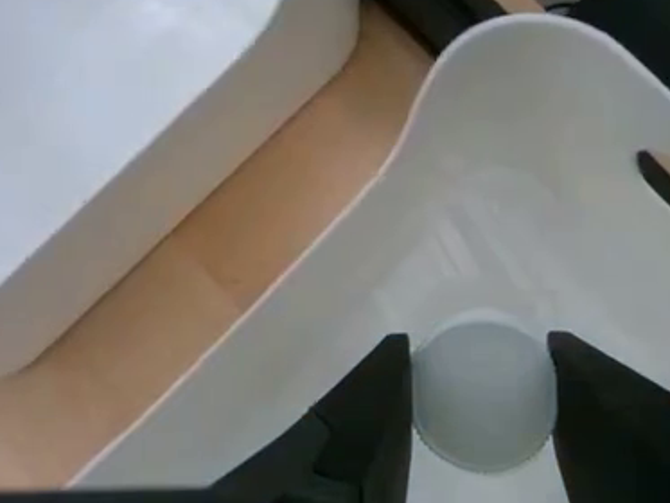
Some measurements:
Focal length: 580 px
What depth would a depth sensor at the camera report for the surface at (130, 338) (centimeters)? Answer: 20.6
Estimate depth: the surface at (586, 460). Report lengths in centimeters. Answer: 8.0
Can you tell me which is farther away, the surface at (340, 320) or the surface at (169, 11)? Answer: surface at (169, 11)
